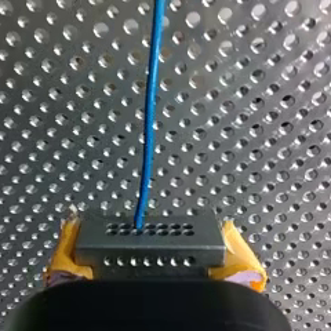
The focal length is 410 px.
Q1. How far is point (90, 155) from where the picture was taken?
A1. 31.9 cm

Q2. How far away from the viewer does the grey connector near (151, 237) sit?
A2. 11.3 cm

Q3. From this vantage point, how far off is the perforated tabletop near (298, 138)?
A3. 30.6 cm

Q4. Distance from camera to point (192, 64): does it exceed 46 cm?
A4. No

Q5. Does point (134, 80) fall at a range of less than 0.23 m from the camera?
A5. No

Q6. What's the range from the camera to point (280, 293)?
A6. 38.3 cm

